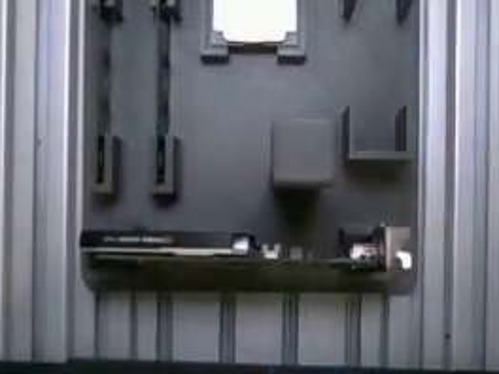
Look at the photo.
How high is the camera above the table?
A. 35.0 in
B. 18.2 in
B.
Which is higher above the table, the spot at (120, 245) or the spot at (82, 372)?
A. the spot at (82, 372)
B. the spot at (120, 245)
B.
